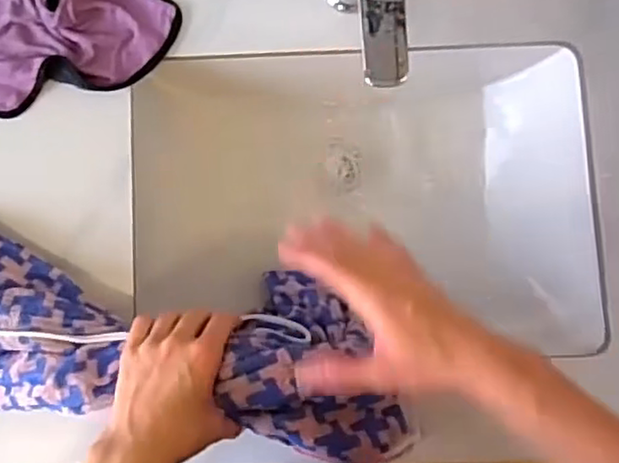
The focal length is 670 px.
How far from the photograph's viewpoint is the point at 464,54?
2.472 ft

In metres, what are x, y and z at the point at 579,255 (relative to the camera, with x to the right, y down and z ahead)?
(0.249, 0.021, 0.685)

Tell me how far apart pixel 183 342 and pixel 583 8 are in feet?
1.659

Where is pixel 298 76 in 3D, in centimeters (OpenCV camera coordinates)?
(-1.6, -17.7, 75.8)

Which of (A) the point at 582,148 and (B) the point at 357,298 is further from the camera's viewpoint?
(A) the point at 582,148

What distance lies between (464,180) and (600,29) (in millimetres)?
195

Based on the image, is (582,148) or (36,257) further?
(582,148)

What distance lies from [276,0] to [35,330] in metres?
0.390

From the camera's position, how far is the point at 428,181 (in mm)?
767

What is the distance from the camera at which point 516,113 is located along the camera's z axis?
70.5 cm

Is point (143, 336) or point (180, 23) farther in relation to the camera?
point (180, 23)

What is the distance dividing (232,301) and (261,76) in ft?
0.835

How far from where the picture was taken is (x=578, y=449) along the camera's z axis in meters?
0.447

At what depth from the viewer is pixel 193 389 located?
0.495 meters

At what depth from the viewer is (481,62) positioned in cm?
75.5

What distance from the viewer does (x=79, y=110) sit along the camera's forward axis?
620mm

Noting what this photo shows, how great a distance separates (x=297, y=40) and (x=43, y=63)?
0.831 feet

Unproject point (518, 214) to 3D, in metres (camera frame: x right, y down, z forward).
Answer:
(0.202, -0.018, 0.711)

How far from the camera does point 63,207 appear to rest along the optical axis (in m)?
0.612

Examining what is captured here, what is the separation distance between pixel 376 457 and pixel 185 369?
191mm

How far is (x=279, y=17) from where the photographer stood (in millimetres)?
663

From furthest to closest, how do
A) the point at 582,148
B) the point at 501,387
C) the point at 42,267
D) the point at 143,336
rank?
the point at 582,148 → the point at 42,267 → the point at 143,336 → the point at 501,387

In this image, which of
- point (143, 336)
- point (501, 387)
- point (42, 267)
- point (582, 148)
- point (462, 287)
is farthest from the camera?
point (462, 287)
